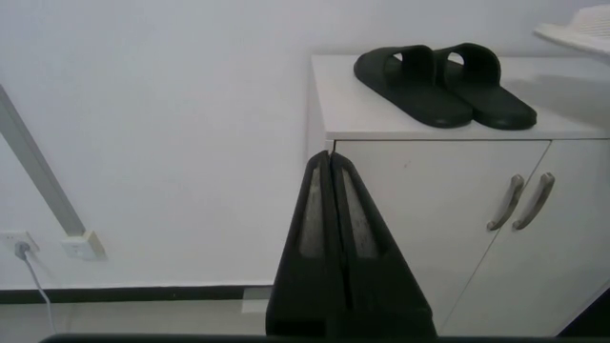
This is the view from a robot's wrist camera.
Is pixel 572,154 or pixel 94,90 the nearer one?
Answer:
Pixel 572,154
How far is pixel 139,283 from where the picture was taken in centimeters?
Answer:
77.6 cm
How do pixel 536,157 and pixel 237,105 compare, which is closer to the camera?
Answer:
Pixel 536,157
